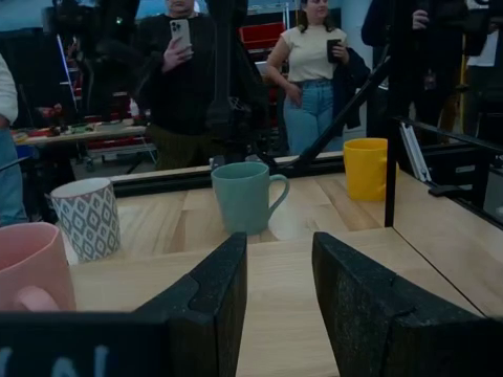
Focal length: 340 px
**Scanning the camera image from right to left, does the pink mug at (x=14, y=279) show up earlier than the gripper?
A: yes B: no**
B: no

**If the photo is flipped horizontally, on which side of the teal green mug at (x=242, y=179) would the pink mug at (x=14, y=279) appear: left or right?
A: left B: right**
B: right

